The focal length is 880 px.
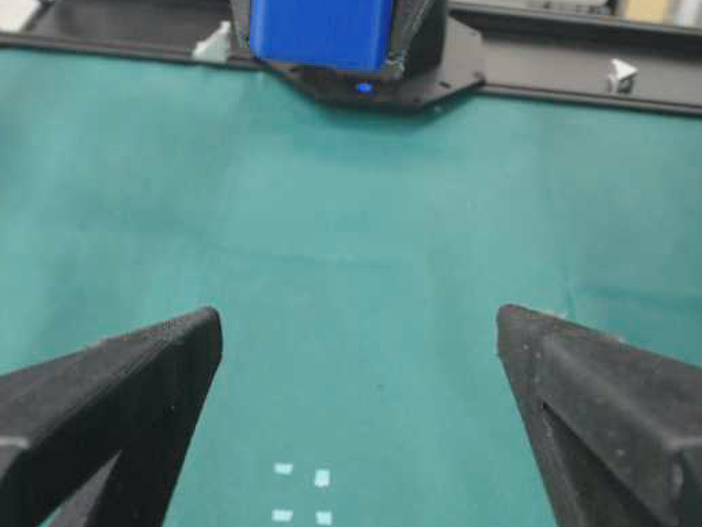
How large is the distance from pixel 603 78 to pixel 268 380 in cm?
47.6

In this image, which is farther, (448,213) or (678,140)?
(678,140)

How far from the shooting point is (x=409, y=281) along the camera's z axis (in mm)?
569

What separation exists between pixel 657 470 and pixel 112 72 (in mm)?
696

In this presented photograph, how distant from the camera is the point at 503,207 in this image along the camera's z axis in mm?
642

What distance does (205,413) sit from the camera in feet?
1.550

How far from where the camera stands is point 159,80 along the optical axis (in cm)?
72.4

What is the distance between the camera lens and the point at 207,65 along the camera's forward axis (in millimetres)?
748

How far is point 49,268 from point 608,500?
1.565 ft

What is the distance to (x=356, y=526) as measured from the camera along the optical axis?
1.410ft

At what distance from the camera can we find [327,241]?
0.592 metres

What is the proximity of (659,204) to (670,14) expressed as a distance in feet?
4.973

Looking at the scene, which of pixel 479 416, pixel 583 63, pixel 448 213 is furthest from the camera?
pixel 583 63

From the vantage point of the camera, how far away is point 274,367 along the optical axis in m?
0.503

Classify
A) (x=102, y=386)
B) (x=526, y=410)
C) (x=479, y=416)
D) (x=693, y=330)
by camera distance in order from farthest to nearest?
(x=693, y=330) → (x=479, y=416) → (x=526, y=410) → (x=102, y=386)

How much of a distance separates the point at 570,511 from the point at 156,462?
0.196 ft

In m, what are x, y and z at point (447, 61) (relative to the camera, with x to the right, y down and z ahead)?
(0.082, -0.171, 0.753)

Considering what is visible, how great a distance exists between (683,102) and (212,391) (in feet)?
1.675

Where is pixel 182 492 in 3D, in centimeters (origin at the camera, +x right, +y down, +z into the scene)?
(-8.3, 11.2, 43.4)

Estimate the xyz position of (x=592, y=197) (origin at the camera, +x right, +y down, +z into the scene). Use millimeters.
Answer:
(182, -50, 663)

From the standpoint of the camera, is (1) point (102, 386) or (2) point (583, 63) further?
(2) point (583, 63)

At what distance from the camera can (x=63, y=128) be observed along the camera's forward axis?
0.660m

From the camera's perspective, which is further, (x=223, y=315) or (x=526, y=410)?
(x=223, y=315)
